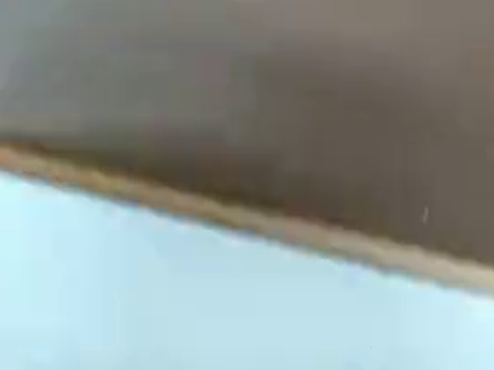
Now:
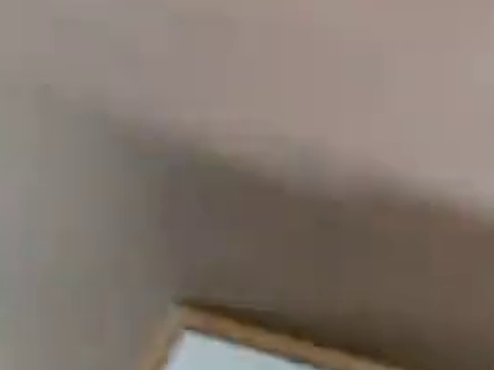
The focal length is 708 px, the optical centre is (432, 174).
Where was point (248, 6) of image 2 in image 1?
out of view
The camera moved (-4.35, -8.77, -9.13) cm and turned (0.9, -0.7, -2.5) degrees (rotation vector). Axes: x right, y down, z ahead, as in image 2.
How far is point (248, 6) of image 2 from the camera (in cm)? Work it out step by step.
In image 1: out of view, so can't triangulate
Depth ≈ 24.3 cm
